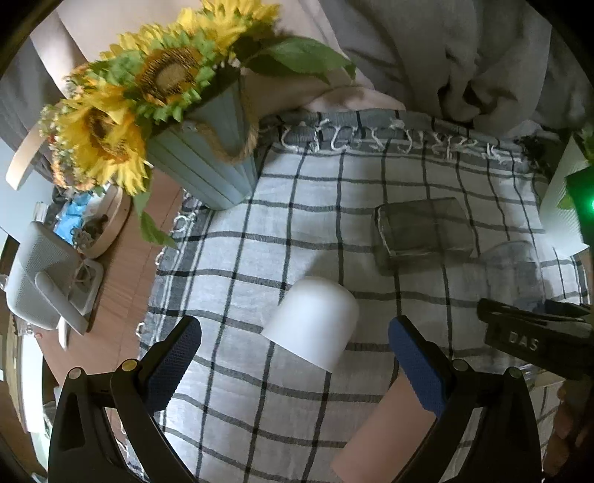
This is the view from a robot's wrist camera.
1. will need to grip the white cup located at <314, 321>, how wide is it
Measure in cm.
About 6.2 cm.
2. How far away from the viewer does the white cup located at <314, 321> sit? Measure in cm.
About 16.0 cm.
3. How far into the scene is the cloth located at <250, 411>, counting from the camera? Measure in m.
About 0.186 m.
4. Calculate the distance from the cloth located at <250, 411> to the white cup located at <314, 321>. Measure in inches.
About 5.0 in.
